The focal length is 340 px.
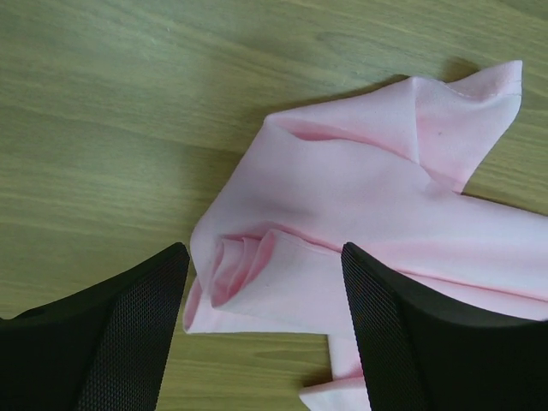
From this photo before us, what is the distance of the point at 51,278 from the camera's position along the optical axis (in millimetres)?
208

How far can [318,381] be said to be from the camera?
0.269 meters

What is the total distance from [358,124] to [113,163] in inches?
5.30

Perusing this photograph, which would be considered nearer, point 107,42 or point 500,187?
point 107,42

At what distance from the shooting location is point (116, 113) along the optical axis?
176 mm

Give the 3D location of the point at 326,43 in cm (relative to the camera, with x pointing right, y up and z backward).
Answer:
(2.6, 8.7, -17.4)

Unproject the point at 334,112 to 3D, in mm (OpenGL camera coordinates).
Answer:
(29, 49, -169)

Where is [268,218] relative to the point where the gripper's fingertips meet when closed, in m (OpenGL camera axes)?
(0.002, 0.012, -0.031)

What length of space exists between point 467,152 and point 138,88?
186 mm

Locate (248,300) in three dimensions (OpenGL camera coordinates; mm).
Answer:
(-15, -50, -186)

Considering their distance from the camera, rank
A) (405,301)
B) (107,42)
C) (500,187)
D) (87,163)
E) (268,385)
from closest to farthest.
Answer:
(405,301) → (107,42) → (87,163) → (500,187) → (268,385)

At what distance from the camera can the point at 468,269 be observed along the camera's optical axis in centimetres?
23.3

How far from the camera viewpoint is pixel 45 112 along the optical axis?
17.2 centimetres

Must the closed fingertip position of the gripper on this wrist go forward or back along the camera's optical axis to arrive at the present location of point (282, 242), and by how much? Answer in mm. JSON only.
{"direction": "forward", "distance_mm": 24}

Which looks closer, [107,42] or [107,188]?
[107,42]

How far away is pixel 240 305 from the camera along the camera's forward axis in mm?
188

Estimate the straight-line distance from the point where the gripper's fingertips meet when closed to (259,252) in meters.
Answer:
0.031

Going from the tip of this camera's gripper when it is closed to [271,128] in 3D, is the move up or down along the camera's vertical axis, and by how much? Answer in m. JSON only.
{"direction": "up", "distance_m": 0.055}

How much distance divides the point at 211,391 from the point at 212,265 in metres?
0.130

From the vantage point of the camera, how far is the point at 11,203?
18.7 centimetres

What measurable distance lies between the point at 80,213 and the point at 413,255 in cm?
20.5

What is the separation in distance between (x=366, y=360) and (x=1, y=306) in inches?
9.03

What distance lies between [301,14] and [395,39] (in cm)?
5.2

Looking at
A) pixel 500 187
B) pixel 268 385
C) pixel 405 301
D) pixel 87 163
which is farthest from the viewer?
pixel 268 385

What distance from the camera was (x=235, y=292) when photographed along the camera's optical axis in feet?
0.603

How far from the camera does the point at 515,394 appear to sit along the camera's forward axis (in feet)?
0.156

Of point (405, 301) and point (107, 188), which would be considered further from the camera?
point (107, 188)
